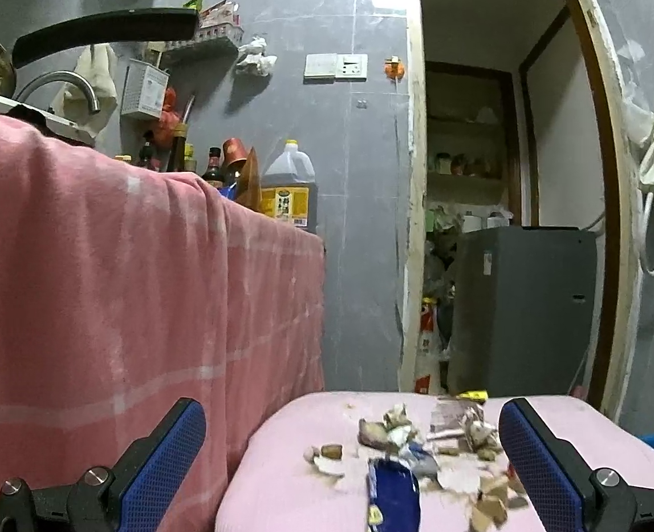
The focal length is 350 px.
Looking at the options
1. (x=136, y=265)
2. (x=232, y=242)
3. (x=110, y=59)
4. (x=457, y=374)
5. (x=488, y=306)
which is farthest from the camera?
(x=457, y=374)

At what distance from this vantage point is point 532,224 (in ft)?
6.117

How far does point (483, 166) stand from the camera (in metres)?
2.061

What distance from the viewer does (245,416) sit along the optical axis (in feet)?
1.163

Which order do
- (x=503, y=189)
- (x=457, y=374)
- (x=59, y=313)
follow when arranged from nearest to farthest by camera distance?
1. (x=59, y=313)
2. (x=457, y=374)
3. (x=503, y=189)

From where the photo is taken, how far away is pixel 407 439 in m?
0.336

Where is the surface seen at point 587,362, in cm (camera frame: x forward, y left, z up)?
(110.9, -107.1, -37.4)

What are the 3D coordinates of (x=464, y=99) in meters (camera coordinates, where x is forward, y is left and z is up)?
(2.084, -0.916, 1.167)

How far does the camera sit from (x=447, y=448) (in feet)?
1.070

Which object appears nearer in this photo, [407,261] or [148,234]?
[148,234]

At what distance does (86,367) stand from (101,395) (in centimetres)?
1.7

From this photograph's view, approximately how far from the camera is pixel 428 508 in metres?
0.214

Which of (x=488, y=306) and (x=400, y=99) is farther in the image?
(x=488, y=306)

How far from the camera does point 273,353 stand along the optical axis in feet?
1.473

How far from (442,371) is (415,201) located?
120.8 cm

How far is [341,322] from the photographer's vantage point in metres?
0.883

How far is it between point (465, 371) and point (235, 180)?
126.0cm

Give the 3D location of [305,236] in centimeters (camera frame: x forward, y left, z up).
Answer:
(59.5, 3.7, 5.0)

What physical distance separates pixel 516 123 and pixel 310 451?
7.706ft

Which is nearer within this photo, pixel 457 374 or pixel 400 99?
pixel 400 99

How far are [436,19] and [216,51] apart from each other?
1.427 m

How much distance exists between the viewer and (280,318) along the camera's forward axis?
1.533ft

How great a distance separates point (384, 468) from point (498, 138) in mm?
2341
